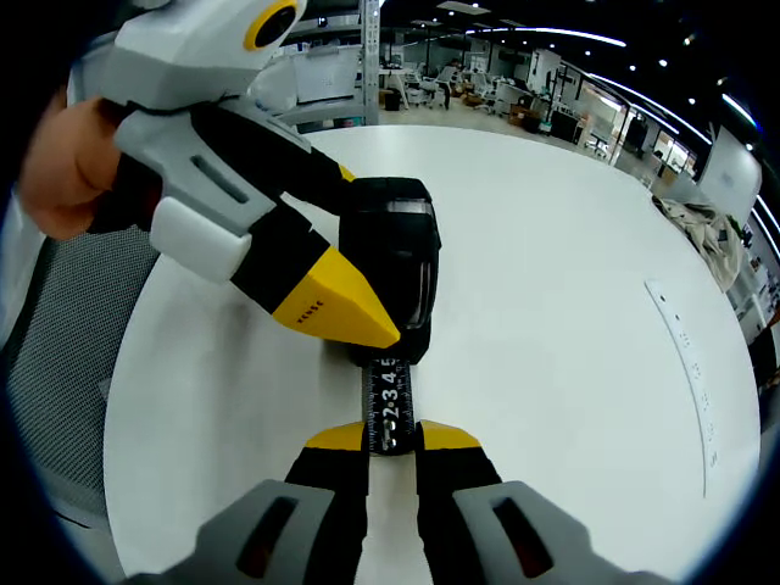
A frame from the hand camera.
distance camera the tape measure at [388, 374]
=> approximately 12.8 cm
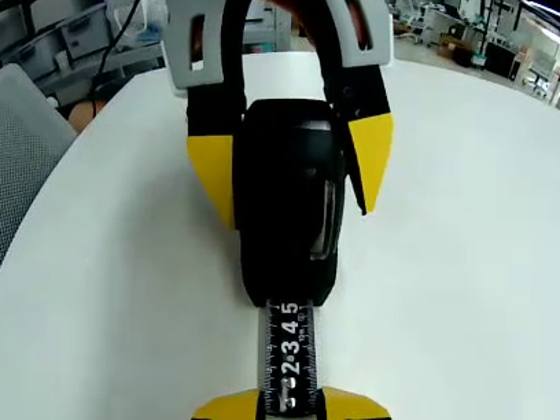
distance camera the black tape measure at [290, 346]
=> approximately 12.6 cm
